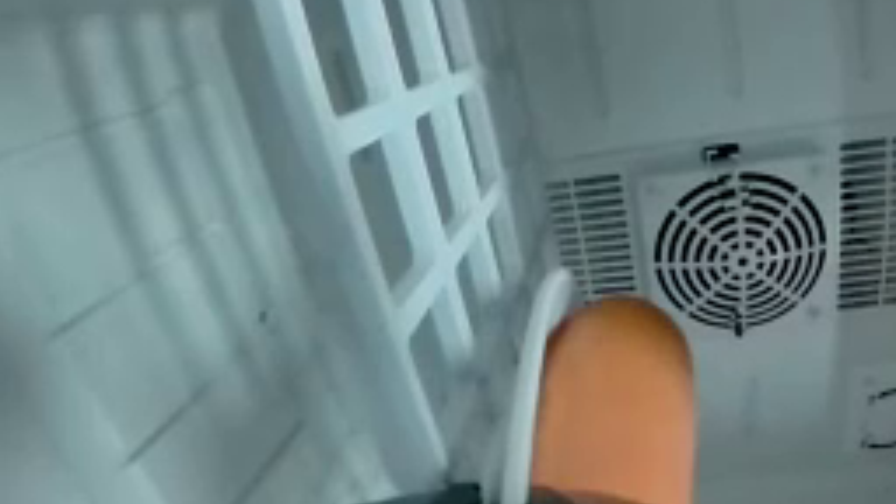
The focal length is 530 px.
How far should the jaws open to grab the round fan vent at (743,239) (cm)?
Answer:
8.2 cm
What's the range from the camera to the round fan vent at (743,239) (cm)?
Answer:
23.0 cm
